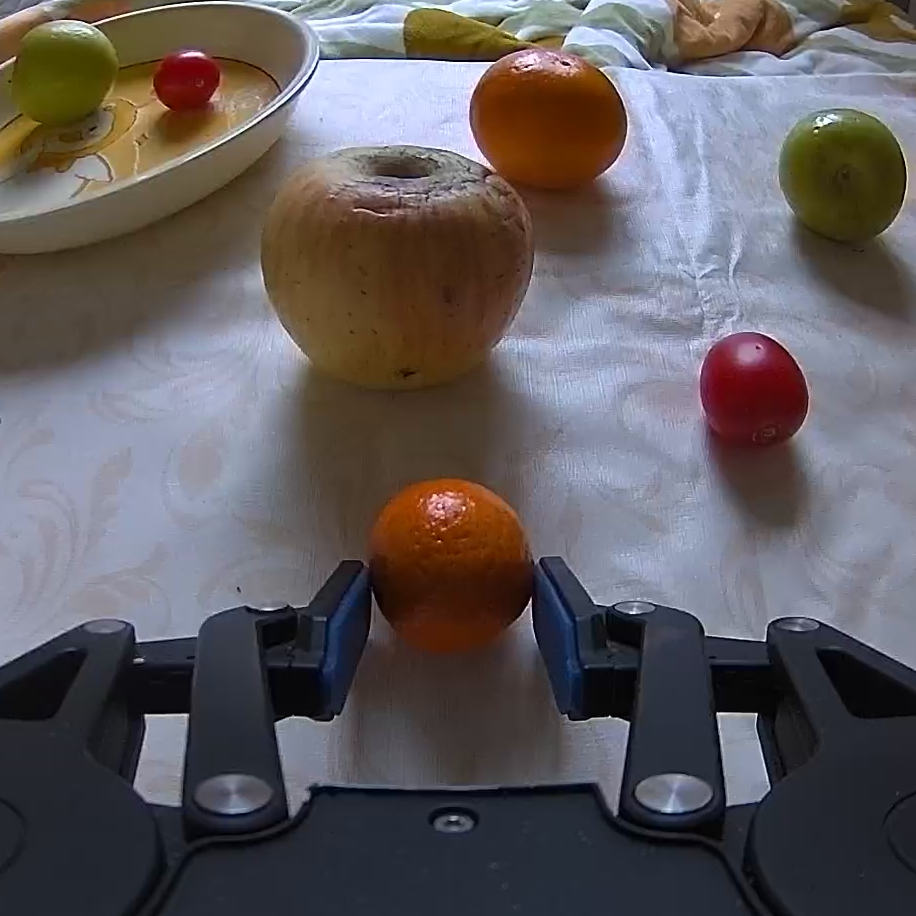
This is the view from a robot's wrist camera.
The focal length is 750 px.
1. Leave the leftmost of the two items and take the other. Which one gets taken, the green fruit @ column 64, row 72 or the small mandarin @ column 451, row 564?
The small mandarin
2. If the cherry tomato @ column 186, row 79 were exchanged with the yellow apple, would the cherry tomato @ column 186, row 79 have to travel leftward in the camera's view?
No
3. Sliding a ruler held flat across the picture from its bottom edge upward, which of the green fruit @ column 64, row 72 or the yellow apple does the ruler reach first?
The yellow apple
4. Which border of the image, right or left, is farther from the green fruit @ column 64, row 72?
Right
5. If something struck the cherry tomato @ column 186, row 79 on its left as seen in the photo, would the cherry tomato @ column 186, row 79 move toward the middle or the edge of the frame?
The middle
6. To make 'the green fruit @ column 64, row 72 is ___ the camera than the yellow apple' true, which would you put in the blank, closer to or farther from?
Farther from
